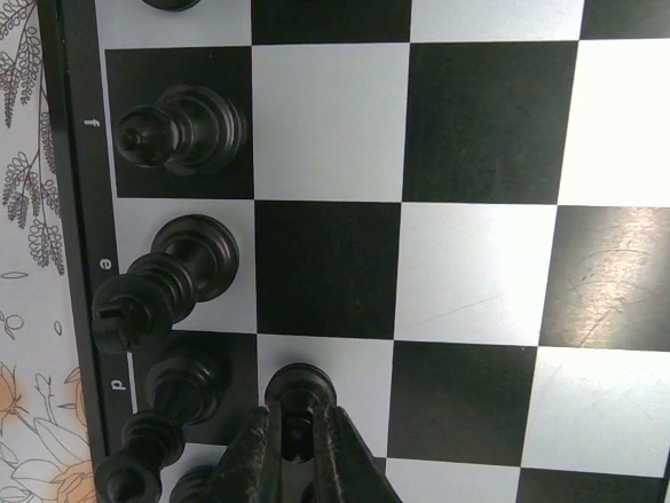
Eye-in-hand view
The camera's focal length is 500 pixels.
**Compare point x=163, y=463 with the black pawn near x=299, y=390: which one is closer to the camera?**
Point x=163, y=463 is closest.

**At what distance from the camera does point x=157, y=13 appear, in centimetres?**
Roughly 9.8 cm.

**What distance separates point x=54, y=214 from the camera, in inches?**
I'd say 5.0 in.

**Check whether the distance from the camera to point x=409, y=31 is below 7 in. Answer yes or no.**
Yes

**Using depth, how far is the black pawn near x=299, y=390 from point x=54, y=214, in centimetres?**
Somewhere around 8.1 cm.

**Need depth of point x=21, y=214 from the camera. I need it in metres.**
Depth: 0.127 m.

